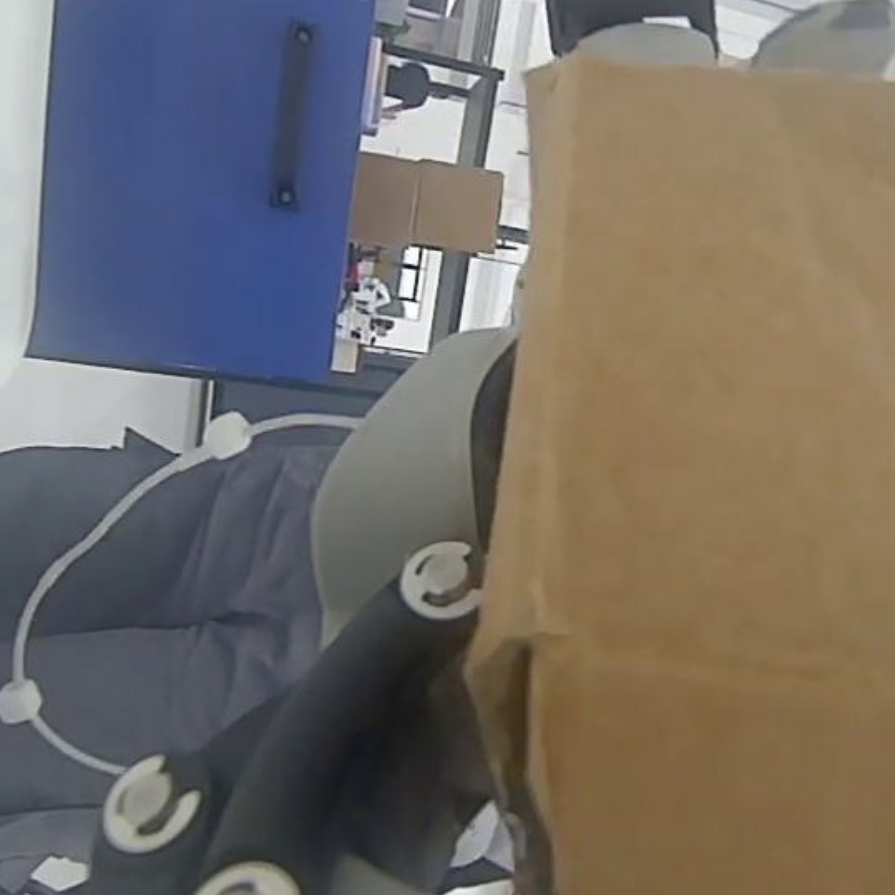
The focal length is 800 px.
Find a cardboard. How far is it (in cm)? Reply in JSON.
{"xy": [437, 205], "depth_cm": 77.1}
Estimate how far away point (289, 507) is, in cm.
78.5
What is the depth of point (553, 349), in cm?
7.5
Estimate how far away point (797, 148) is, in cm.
9.0
